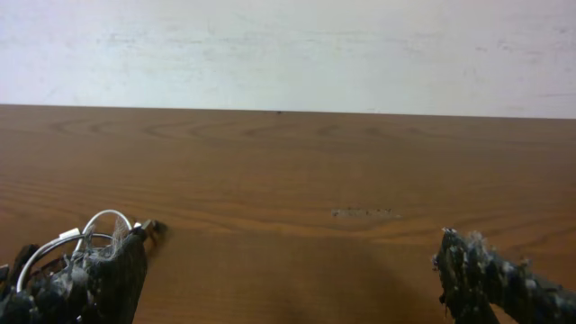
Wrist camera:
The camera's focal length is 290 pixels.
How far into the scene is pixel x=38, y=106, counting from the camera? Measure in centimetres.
66.1 cm
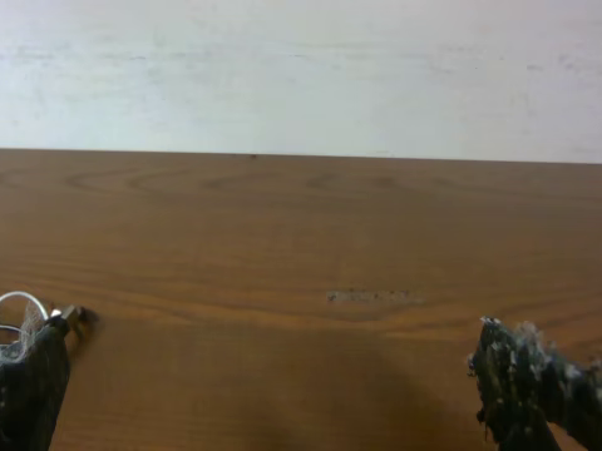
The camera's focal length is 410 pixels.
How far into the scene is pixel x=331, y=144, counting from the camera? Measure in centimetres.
59.7 cm
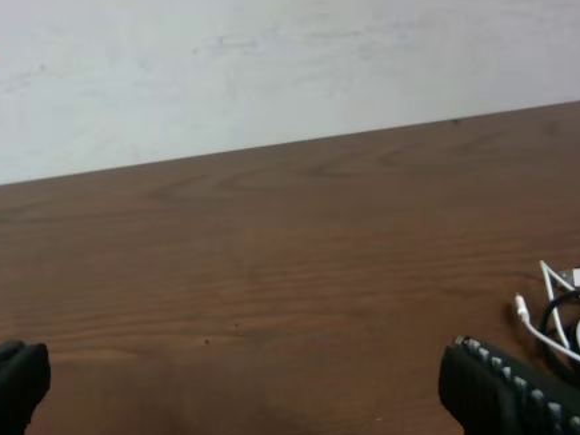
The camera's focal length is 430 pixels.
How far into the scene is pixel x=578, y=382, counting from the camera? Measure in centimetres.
27.7 cm
